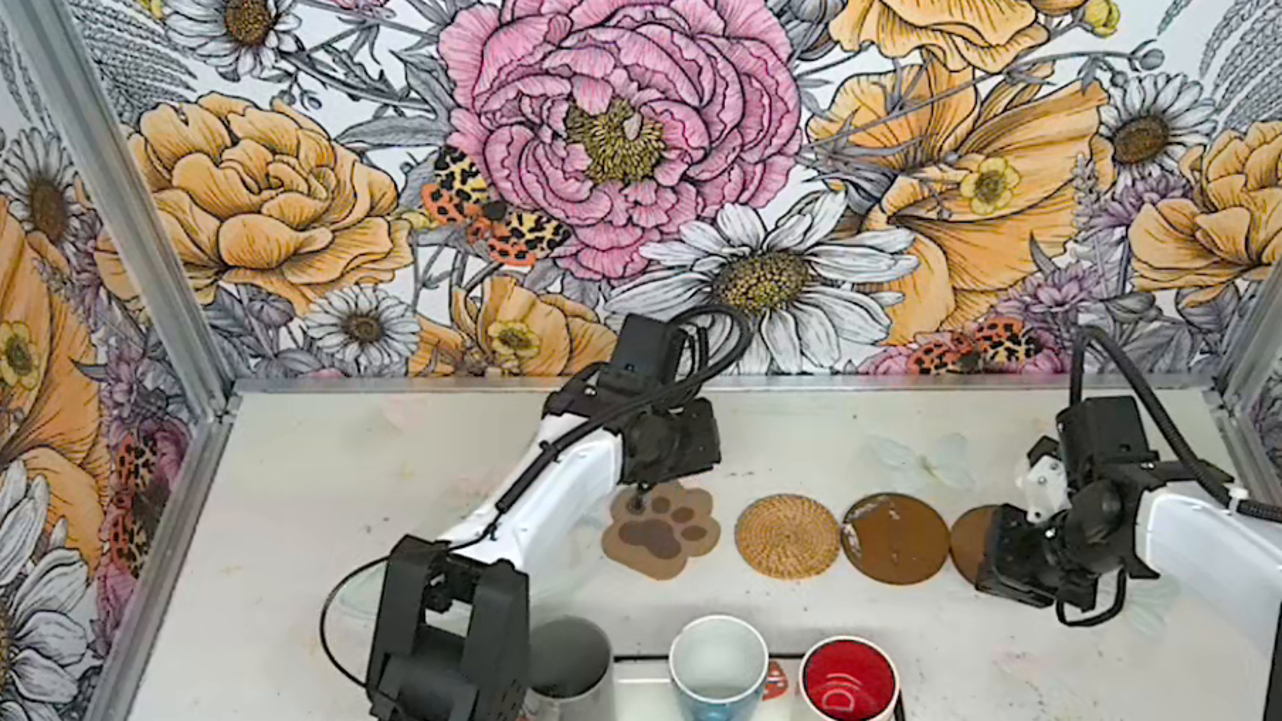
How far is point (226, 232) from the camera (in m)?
1.129
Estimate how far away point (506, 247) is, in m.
1.145
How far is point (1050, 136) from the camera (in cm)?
105.3
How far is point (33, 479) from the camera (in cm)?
94.1
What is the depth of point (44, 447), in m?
0.960
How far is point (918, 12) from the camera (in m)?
0.963
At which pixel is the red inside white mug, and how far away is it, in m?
(850, 684), 0.957 m
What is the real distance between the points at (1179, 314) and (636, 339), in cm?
68.2
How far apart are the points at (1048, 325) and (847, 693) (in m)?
0.543
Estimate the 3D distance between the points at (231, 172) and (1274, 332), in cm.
113.0
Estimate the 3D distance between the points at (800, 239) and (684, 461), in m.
0.296
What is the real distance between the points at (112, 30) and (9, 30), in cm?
8.3
